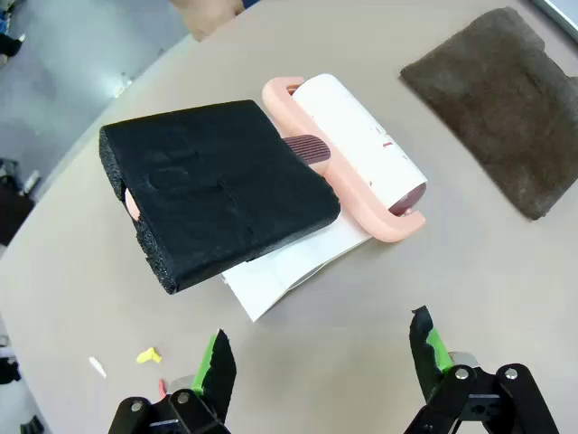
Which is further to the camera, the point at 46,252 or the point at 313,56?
the point at 46,252

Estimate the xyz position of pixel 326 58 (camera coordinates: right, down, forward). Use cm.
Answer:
(3.4, -14.8, 27.2)

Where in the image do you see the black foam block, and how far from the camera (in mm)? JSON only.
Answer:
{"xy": [218, 191], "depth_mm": 127}

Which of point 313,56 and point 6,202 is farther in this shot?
point 6,202

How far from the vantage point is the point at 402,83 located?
0.834 ft

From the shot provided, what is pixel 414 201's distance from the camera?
0.654ft

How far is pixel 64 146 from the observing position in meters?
1.19

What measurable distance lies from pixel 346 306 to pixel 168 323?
0.15 metres

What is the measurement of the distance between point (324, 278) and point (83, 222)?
0.25 metres

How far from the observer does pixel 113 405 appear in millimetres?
254

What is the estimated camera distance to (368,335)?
8.92 inches

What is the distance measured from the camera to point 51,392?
0.27 meters

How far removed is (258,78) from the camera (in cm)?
28.0

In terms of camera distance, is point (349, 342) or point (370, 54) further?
point (370, 54)

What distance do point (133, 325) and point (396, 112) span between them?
0.964 ft

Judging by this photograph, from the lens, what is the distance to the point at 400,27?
264 millimetres

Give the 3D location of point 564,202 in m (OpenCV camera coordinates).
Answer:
(0.236, -0.016, 0.209)

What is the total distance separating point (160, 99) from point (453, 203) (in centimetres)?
28.6
